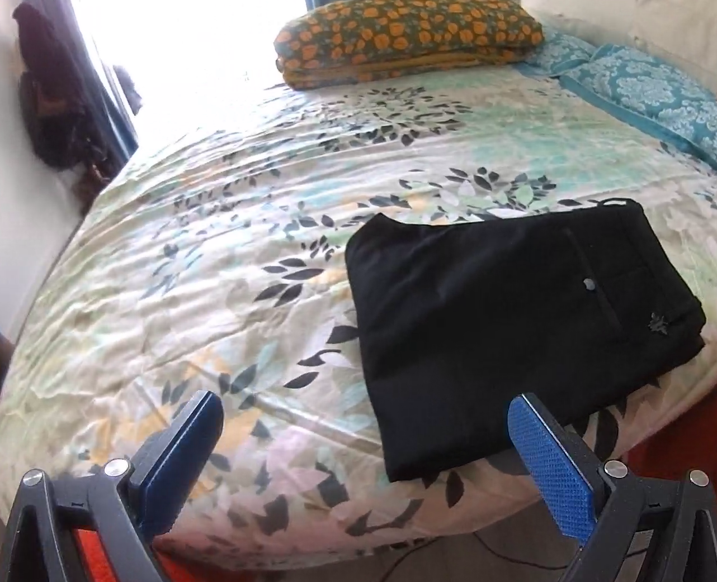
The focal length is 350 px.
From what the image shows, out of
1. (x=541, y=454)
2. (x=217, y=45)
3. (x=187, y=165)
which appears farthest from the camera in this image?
(x=217, y=45)

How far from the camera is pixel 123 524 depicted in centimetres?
4.4

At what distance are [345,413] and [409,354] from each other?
0.225 ft

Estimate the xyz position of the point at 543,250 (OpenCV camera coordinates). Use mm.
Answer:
(165, -37, 276)

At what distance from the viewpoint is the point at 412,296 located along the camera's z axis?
28.6 cm

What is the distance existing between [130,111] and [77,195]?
87.5 cm

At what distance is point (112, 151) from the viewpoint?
6.429ft

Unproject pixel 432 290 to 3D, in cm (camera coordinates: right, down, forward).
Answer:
(6.0, 0.0, 28.0)

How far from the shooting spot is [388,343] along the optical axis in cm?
27.0

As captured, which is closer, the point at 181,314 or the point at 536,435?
the point at 536,435

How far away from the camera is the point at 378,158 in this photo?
1.896ft

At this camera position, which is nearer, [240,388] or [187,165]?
[240,388]

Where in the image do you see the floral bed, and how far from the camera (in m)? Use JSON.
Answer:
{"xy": [199, 238], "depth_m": 0.496}

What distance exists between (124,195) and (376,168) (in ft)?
2.168

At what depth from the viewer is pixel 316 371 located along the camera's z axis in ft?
0.964

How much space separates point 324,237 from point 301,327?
0.144m

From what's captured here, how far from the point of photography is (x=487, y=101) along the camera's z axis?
0.750m

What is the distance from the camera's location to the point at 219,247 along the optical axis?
46.4 cm

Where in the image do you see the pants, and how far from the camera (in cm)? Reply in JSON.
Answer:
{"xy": [519, 329], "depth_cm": 23.6}
